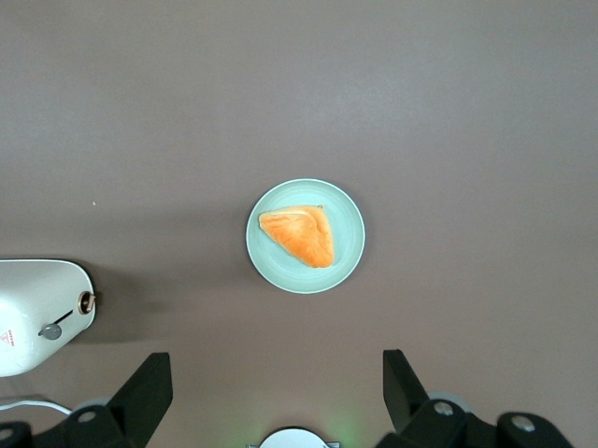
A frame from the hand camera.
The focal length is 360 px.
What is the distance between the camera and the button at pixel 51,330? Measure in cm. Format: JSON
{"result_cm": 50.7}
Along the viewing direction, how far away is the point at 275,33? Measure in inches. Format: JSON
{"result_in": 22.2}
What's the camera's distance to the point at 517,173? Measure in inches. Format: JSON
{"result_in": 24.1}
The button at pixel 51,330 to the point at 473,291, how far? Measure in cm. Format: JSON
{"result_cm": 68.4}
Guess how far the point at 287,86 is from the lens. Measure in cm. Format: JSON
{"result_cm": 58.0}
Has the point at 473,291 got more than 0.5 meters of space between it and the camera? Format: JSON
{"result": true}
